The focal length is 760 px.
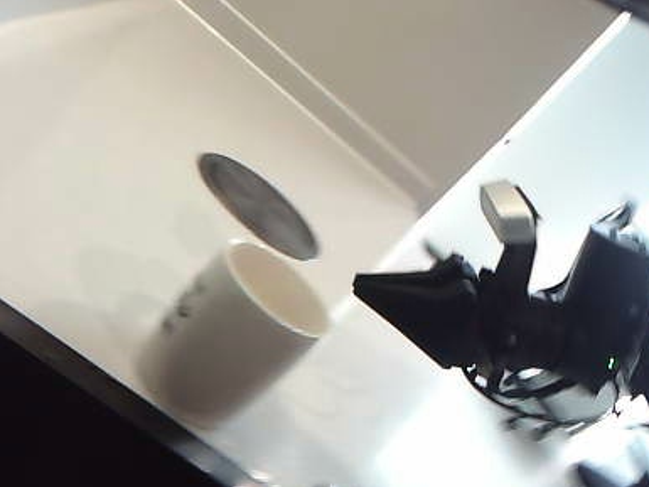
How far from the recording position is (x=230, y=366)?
47.0 centimetres

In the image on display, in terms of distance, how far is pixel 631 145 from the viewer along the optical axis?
3604 millimetres

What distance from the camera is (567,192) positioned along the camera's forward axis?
371.1 cm

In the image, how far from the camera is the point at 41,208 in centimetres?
56.2

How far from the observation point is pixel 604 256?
0.533 m

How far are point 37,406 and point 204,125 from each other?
1.876ft

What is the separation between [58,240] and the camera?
0.547m

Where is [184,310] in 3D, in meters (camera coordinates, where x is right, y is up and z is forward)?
(-0.084, -0.041, 0.480)

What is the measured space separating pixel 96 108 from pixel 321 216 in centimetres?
32.8

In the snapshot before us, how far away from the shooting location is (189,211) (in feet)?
2.411

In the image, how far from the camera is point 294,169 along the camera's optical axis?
3.498 ft

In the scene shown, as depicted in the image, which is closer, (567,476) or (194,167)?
(194,167)

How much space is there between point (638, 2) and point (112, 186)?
1.920 feet

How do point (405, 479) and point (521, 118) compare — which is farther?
point (521, 118)

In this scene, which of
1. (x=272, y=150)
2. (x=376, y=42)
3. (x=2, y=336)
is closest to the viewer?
(x=2, y=336)

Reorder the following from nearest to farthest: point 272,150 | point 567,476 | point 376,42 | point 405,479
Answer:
point 405,479 < point 272,150 < point 376,42 < point 567,476

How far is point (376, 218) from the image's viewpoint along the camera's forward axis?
1191 mm

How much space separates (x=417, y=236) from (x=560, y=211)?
2.662 metres

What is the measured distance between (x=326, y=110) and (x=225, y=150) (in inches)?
18.55

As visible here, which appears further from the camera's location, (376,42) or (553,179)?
(553,179)

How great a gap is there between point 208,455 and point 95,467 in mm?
79

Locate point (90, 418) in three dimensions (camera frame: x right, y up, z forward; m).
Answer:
(-0.125, -0.095, 0.439)

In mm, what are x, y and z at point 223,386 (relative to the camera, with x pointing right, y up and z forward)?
(-60, -87, 478)
